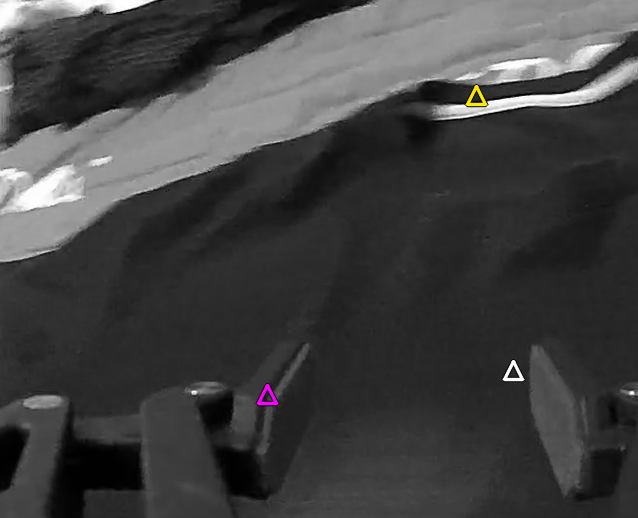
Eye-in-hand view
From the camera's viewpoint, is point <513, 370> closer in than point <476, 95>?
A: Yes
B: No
A
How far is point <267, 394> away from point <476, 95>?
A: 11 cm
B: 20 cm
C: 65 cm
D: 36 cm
D
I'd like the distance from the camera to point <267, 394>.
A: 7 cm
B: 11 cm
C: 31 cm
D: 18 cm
B
